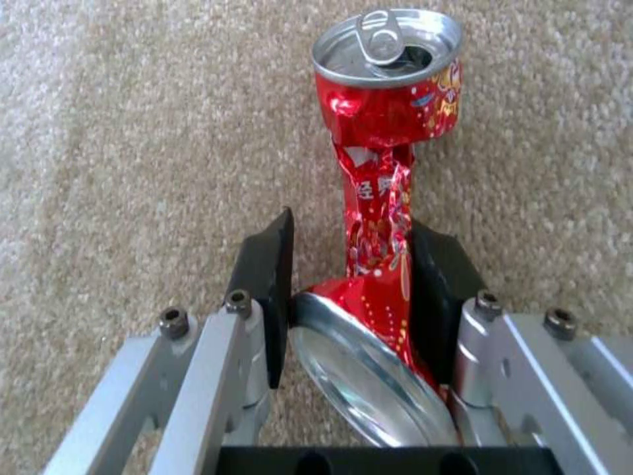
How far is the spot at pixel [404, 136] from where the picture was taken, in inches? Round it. About 4 inches
